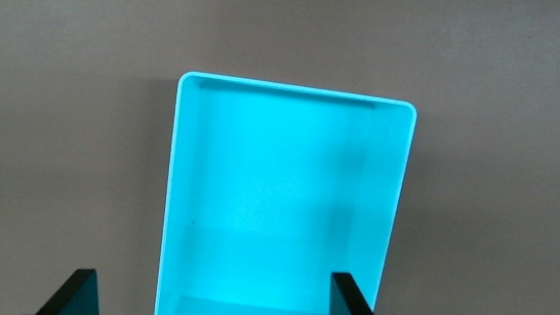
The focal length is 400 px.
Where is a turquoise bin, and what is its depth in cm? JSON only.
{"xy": [285, 178], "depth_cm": 49.8}
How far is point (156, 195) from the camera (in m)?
0.508
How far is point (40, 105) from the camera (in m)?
0.492
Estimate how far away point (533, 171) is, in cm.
49.4
